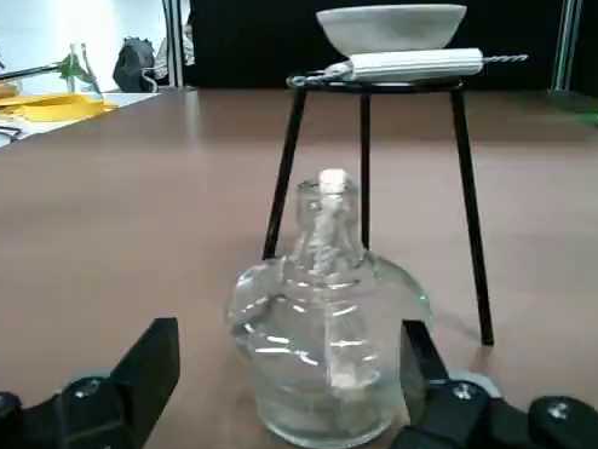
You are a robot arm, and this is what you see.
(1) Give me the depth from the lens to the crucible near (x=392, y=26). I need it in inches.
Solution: 7.5 in
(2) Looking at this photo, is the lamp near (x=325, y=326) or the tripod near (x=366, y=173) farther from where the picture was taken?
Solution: the tripod
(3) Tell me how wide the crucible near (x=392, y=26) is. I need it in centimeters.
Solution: 1.8 cm
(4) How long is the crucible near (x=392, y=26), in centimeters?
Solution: 5.8 cm
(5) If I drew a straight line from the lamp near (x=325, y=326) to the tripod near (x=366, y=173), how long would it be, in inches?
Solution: 6.1 in
